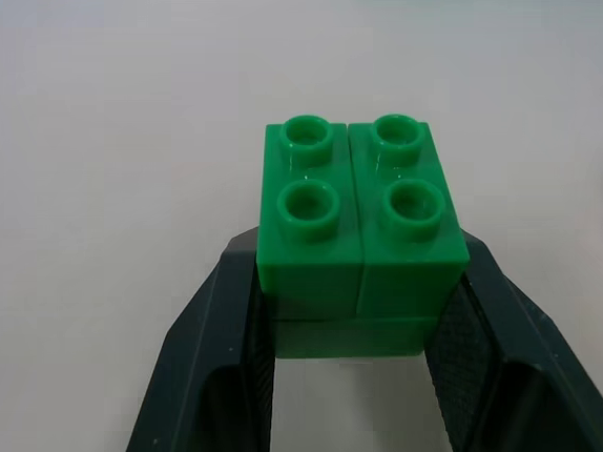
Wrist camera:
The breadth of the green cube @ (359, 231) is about 33 millimeters.
